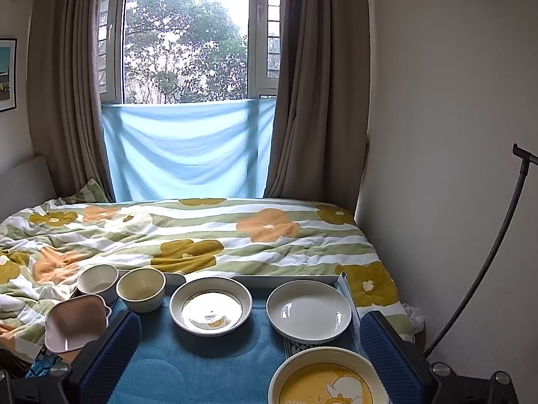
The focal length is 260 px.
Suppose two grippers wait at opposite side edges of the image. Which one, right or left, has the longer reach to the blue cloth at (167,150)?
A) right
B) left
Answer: A
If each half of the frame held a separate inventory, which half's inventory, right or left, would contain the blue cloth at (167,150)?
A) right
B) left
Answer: B
